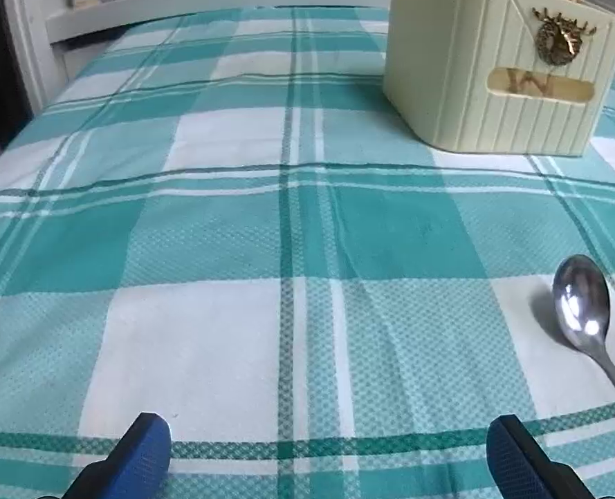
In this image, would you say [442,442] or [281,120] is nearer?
[442,442]

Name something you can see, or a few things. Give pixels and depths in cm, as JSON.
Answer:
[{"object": "cream utensil holder", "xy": [503, 59], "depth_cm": 23.2}, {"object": "teal plaid tablecloth", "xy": [218, 328], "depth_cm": 17.1}]

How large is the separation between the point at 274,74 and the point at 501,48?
22.2cm

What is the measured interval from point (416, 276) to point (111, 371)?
14.0 cm

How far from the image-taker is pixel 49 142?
30.8 centimetres

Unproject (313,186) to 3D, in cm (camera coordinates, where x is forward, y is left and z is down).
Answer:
(24.5, -0.3, -3.7)

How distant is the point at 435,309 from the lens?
179 millimetres

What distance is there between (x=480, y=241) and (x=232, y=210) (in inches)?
5.25

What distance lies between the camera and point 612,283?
190 mm

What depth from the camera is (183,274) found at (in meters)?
0.194

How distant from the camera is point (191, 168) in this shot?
0.858ft

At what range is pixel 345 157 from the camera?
0.887 feet

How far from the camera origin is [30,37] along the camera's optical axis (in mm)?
546

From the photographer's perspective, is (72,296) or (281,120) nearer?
(72,296)

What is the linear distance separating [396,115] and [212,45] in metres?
0.287

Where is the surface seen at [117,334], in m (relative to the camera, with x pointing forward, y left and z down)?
(0.168, 0.082, 0.035)

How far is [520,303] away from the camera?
0.592 feet

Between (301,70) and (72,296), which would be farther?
(301,70)
